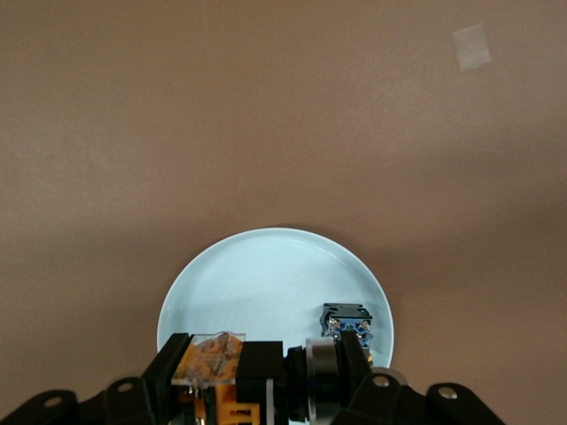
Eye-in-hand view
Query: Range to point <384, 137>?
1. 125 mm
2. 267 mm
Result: 2
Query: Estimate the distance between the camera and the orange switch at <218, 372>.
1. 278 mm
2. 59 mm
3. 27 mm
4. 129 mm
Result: 4
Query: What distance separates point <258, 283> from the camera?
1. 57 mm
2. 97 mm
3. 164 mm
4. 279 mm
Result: 4
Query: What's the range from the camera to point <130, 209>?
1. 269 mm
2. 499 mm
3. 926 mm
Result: 1
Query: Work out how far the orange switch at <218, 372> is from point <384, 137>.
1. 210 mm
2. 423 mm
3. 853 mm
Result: 1
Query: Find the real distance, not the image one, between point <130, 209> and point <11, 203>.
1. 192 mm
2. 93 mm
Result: 2
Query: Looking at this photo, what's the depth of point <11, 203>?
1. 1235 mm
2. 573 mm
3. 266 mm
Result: 3
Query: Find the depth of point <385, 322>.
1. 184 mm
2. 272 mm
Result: 2
